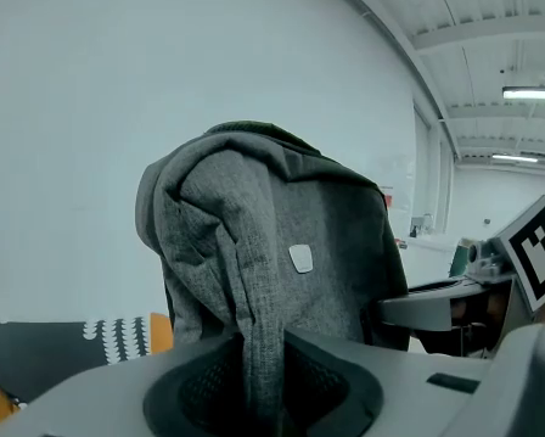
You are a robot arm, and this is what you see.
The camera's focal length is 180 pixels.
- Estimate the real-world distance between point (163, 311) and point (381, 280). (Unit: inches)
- roughly 26.0in
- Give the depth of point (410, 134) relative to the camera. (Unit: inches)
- roughly 60.4in
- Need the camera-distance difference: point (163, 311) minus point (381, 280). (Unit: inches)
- roughly 14.7in
